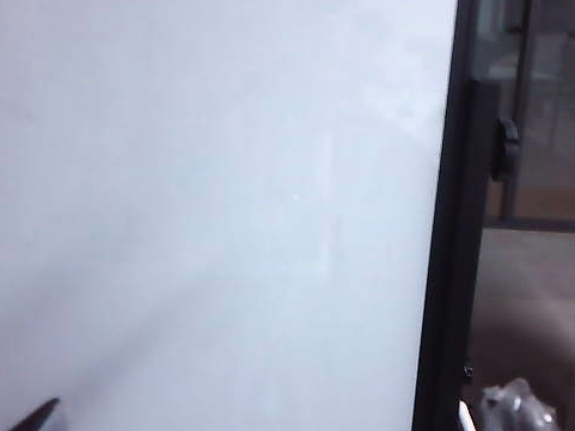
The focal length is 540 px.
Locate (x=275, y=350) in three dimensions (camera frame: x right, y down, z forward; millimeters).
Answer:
(-10, 116, 475)

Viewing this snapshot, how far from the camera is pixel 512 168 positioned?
1.314 feet

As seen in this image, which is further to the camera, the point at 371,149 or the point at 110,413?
the point at 110,413

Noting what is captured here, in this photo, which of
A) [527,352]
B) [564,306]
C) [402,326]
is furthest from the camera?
[564,306]

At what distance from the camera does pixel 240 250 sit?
0.45 metres

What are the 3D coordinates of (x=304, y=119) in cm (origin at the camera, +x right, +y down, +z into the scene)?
(1.3, -7.3, 41.0)

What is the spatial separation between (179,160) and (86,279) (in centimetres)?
13.0

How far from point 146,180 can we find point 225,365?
174 mm

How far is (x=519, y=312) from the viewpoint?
2295 mm

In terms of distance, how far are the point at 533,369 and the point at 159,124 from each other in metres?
1.91

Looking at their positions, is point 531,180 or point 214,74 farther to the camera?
point 531,180

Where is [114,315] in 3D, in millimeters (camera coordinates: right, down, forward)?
(-144, 83, 471)

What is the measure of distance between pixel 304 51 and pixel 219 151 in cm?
9.9

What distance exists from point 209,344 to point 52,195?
176 mm

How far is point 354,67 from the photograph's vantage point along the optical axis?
1.300 feet

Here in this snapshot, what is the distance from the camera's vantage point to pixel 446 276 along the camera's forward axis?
0.43 metres

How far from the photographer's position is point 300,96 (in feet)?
1.33

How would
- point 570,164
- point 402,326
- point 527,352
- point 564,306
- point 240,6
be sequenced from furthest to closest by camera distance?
1. point 570,164
2. point 564,306
3. point 527,352
4. point 402,326
5. point 240,6

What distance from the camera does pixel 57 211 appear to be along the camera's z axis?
1.454 ft

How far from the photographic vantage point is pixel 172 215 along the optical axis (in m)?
0.44

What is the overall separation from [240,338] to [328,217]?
131 millimetres

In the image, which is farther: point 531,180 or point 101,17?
point 531,180

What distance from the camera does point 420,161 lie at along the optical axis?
1.365 feet
